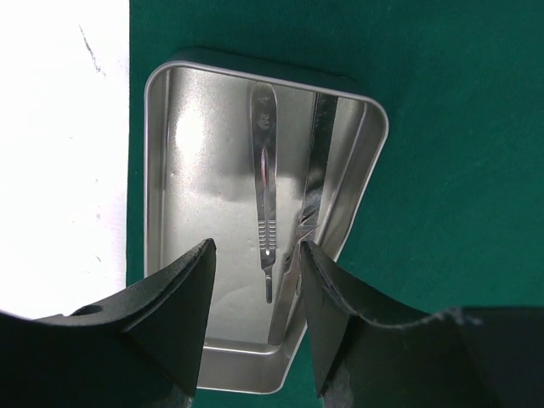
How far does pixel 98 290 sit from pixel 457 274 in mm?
226

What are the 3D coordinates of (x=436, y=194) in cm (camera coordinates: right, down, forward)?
(8.6, -0.7, 17.3)

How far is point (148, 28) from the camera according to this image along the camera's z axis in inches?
5.14

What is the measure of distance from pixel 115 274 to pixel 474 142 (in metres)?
0.210

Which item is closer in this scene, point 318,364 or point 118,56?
point 318,364

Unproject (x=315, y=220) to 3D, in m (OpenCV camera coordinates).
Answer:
(0.025, 0.007, 0.182)

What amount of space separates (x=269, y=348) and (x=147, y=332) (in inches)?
7.60

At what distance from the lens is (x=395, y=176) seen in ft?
0.547

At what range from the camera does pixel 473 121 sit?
0.496ft

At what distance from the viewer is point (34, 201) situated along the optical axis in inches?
6.89

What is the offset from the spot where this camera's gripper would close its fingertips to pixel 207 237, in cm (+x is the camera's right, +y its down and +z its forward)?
(-3.0, 0.0, 3.8)

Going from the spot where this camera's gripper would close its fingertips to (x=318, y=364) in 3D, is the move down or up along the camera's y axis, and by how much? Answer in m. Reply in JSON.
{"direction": "down", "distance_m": 0.031}

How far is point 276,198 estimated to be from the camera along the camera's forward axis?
0.174 metres

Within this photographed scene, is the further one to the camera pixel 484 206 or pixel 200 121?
pixel 484 206

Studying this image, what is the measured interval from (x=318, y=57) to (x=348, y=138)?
0.039 metres

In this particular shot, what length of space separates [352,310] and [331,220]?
11.1 centimetres

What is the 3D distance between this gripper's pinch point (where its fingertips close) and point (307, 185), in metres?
0.042

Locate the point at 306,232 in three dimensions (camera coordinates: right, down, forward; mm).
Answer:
(20, 14, 186)

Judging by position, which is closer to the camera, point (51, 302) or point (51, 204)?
point (51, 204)

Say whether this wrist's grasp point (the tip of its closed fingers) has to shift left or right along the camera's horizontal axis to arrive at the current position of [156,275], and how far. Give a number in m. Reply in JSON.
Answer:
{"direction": "left", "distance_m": 0.029}

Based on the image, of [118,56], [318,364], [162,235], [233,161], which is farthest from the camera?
[162,235]

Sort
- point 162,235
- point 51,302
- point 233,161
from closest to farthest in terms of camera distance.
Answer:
point 233,161
point 162,235
point 51,302

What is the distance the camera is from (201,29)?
131mm

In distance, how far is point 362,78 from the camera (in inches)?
5.56

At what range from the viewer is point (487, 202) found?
0.176 metres

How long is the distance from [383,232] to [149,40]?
148 mm

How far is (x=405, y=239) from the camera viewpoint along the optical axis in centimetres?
18.9
